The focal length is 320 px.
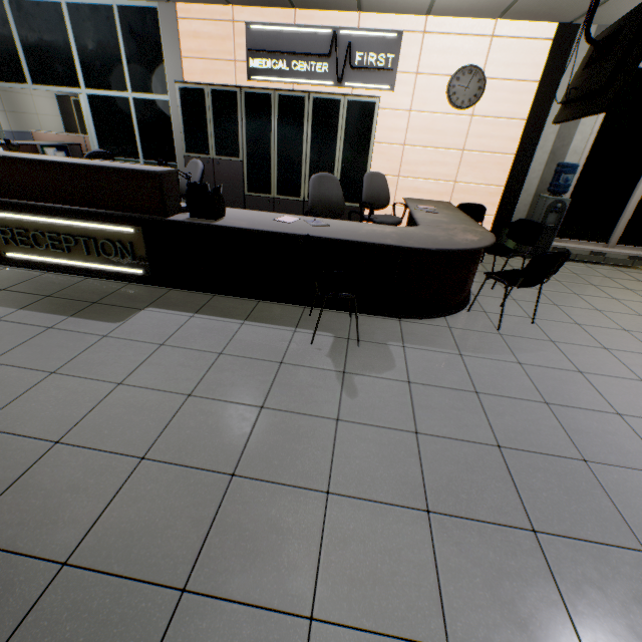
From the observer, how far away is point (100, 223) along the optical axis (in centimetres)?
331

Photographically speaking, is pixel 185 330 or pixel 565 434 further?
pixel 185 330

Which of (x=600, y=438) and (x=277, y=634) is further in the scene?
(x=600, y=438)

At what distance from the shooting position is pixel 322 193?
410 cm

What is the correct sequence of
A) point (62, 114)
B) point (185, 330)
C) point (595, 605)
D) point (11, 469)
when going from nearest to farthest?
point (595, 605) → point (11, 469) → point (185, 330) → point (62, 114)

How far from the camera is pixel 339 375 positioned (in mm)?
2459

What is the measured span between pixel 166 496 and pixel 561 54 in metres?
7.17

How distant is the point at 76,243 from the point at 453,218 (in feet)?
15.0

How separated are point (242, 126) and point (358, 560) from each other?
599 centimetres

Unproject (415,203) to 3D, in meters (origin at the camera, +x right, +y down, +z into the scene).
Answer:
(1.59, -1.98, 5.39)

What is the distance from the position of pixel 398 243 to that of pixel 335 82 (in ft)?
12.9

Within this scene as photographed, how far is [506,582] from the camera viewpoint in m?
1.35

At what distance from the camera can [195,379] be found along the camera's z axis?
2.29 metres

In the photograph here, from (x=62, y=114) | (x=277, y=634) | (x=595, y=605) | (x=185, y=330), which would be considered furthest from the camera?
(x=62, y=114)

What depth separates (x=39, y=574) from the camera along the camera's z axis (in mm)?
1248

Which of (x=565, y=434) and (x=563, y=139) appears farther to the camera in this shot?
(x=563, y=139)

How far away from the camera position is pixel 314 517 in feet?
4.98

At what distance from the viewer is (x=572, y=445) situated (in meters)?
2.03

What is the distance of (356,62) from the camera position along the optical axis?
506 centimetres

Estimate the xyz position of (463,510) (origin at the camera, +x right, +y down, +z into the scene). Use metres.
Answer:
(0.71, 0.95, 1.61)

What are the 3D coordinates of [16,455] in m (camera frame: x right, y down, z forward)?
(-1.59, 0.70, 1.67)

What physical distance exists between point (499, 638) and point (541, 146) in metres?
6.52

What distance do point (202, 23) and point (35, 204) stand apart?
4.23 m
